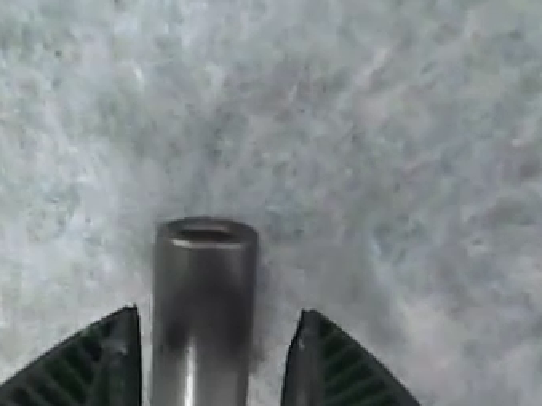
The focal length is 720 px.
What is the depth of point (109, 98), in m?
0.128
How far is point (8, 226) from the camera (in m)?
0.133
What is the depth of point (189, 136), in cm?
12.8
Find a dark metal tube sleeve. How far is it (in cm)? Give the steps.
Position in the image: (203, 322)
Opposite edges: (152, 322), (251, 326)
Size in the image = √((251 − 152)² + (326 − 322)²) = 99 px
Actual size ≈ 1.7 cm
Distance = focal length × actual size ÷ size in the image = 720 × 1.7 ÷ 99 = 12.4 cm
